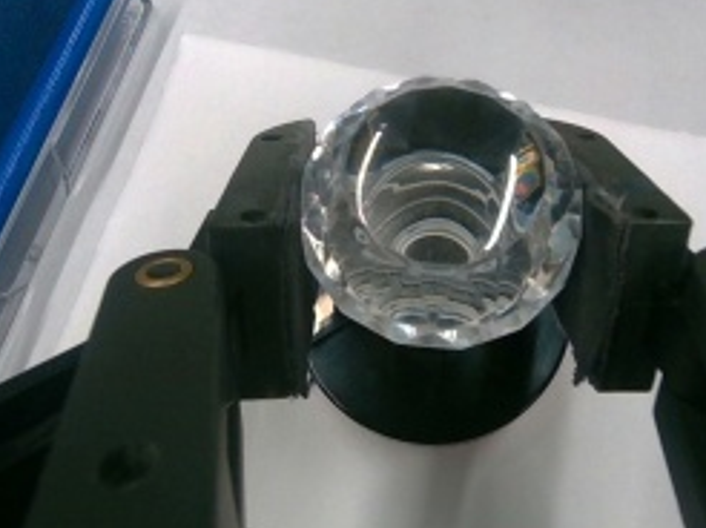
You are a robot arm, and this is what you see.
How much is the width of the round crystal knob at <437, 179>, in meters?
roughly 0.04 m
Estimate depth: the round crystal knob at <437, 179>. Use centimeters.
About 10 cm.
